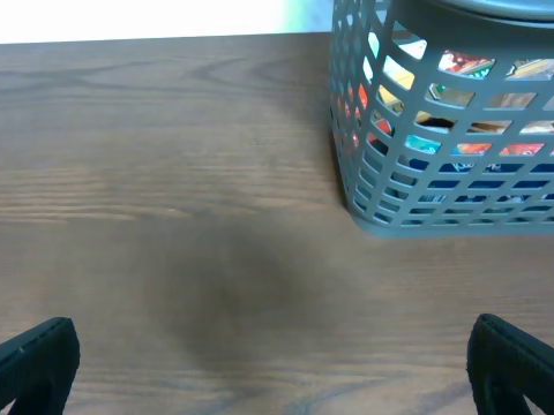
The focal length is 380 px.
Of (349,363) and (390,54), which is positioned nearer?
(390,54)

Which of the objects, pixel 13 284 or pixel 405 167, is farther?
pixel 13 284

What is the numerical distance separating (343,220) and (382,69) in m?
0.205

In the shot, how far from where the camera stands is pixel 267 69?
0.565m

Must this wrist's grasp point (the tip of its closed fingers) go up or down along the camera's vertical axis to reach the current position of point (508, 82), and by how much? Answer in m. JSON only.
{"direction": "up", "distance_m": 0.103}

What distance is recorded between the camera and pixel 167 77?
544 mm

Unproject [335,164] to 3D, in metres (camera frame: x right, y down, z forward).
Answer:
(0.071, -0.053, 0.468)

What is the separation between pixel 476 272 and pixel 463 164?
0.149 metres

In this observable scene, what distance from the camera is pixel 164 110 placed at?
0.506 meters

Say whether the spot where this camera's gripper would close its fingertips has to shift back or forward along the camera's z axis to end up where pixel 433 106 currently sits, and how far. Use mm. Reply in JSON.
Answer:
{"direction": "forward", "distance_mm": 140}

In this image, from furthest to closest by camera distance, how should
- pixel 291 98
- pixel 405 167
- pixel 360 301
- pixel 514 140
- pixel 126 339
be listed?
pixel 291 98
pixel 360 301
pixel 126 339
pixel 405 167
pixel 514 140

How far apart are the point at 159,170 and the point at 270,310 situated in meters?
0.217

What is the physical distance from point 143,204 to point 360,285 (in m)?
0.252

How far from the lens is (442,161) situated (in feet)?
0.925

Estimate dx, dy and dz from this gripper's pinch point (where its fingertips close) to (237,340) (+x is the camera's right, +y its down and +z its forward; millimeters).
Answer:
(-30, 89, 247)

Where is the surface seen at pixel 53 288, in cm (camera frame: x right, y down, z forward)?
(-22.1, 8.1, 35.7)

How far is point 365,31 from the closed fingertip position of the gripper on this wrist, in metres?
0.245

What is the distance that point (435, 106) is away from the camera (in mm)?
234

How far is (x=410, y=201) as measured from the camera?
0.341 m

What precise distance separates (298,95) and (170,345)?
1.220ft

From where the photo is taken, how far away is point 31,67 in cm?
54.3

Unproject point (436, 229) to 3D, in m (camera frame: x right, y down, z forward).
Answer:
(0.167, 0.024, 0.403)

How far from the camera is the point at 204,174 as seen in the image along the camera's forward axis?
44.7cm

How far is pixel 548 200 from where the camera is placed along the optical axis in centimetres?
36.1

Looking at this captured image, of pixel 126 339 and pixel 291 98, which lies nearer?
pixel 126 339

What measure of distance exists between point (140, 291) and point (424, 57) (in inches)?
12.26

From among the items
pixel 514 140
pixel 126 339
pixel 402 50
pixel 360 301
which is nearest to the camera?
pixel 402 50
